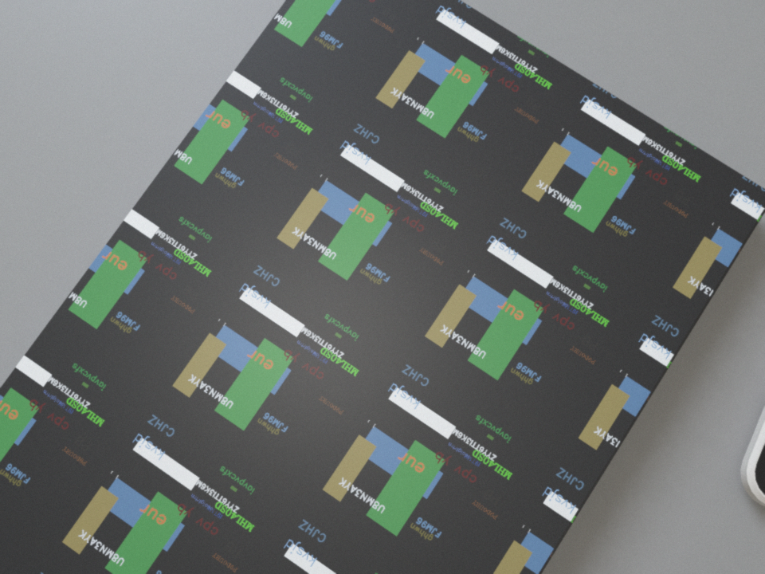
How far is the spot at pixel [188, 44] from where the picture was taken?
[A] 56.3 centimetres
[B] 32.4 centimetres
[B] 32.4 centimetres
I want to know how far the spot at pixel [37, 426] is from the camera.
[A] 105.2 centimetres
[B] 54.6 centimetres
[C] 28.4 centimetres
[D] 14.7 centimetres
[C] 28.4 centimetres
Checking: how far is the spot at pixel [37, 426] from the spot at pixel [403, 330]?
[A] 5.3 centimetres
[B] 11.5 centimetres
[B] 11.5 centimetres
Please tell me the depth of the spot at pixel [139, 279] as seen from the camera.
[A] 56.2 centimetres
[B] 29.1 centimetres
[B] 29.1 centimetres
